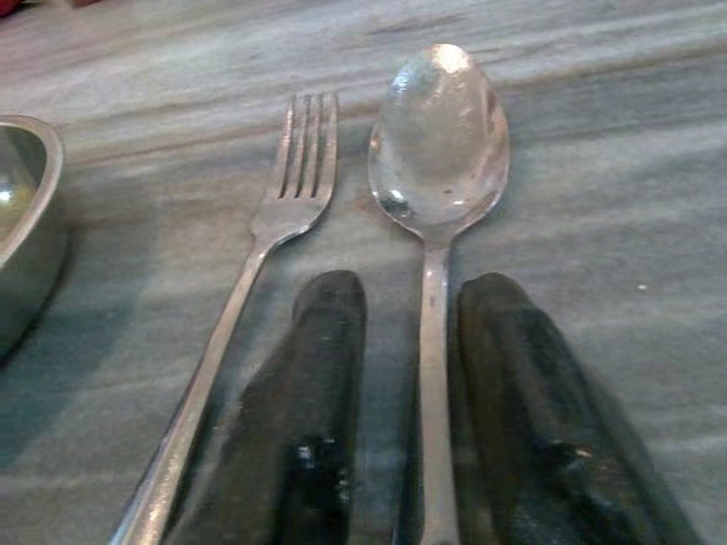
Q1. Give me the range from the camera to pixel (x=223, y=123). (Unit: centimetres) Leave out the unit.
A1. 19.5

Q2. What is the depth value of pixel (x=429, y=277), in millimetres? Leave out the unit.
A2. 113

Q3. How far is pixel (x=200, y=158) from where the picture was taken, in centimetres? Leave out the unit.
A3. 17.9

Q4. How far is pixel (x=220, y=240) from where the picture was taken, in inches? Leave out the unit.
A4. 5.7

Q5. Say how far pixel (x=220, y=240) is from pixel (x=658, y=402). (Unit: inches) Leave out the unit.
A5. 4.7

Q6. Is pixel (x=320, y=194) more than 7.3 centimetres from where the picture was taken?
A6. Yes

